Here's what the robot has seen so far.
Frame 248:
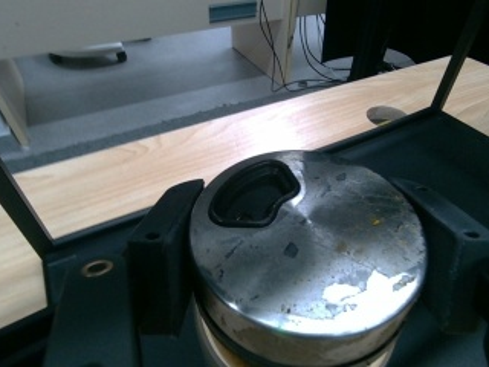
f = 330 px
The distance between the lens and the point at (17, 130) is 1.36 m.
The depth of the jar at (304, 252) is 0.07 m.
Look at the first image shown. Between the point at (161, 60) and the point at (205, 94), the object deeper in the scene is the point at (161, 60).
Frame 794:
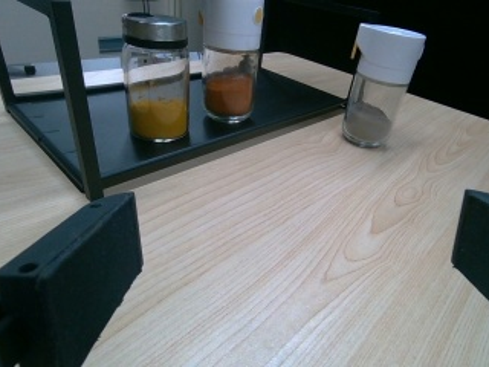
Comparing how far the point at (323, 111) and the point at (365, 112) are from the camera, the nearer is the point at (365, 112).
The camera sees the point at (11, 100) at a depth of 0.42 m.
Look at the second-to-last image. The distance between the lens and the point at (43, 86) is 1.77 m.
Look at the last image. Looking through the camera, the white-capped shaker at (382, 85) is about 0.41 m away.
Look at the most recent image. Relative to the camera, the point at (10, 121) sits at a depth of 0.41 m.
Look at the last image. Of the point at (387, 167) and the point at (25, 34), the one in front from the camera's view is the point at (387, 167).
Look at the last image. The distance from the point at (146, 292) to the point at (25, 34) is 1.49 m.
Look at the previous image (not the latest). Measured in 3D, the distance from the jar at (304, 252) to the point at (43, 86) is 2.07 m.
